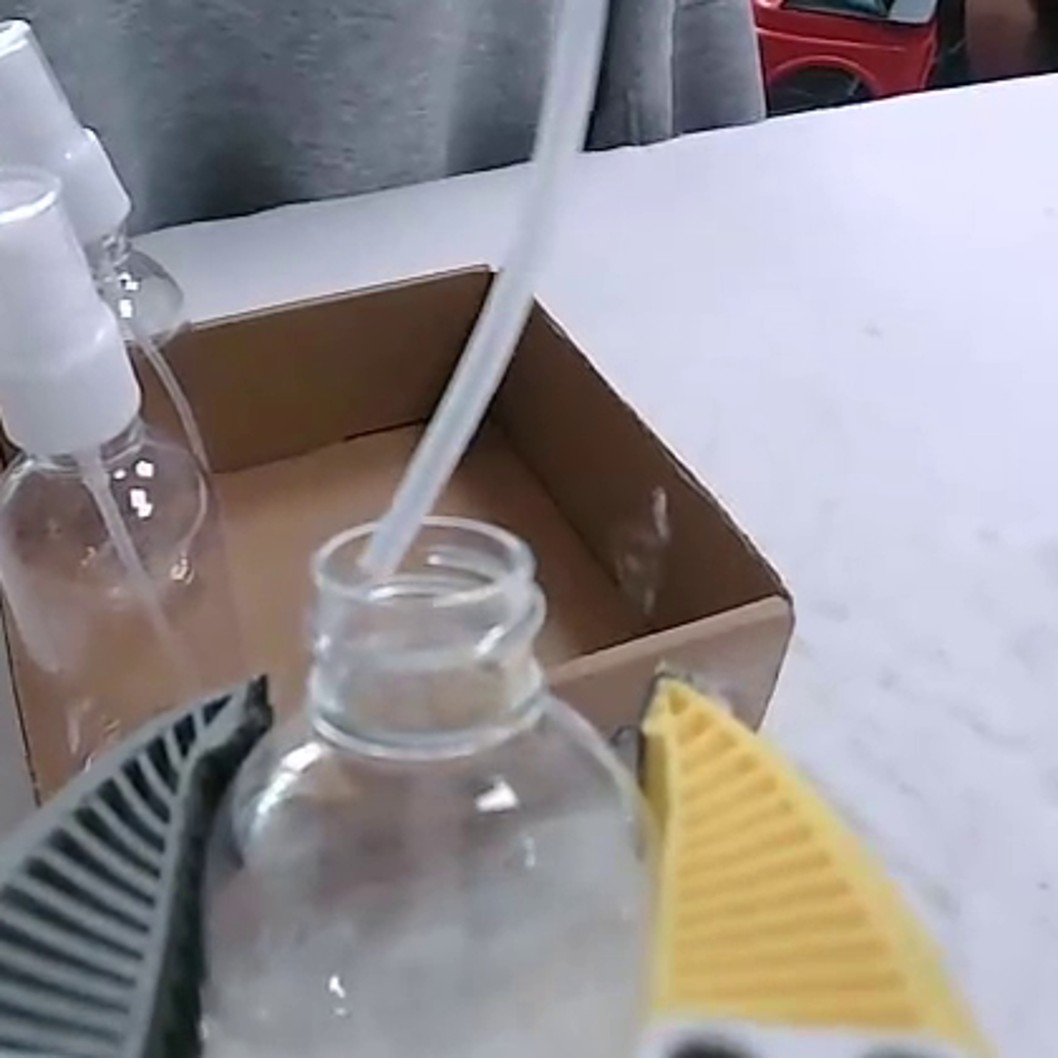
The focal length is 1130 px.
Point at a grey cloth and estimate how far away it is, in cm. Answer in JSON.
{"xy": [273, 34], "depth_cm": 47.1}
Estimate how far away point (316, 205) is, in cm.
52.1
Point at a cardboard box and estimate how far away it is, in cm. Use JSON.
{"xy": [311, 396], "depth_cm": 35.9}
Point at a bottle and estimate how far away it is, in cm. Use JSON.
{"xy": [429, 890], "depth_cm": 10.1}
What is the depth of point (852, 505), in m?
0.344
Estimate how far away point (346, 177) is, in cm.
51.7
